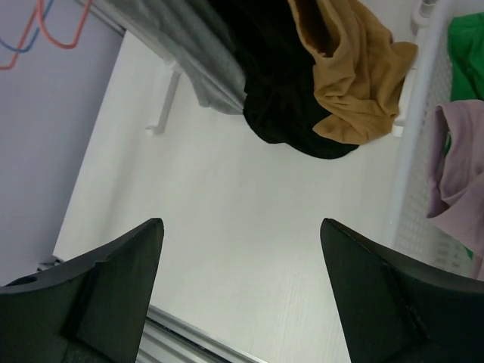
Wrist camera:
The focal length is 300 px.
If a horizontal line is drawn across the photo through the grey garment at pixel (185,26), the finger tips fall below it.
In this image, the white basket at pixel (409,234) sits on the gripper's right.
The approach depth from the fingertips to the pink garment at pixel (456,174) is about 11.9 cm.
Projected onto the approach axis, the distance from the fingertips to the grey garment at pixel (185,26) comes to 32.9 cm.
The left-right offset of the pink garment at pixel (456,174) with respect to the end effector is 21.9 cm right.
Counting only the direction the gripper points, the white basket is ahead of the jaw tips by 7.4 cm.
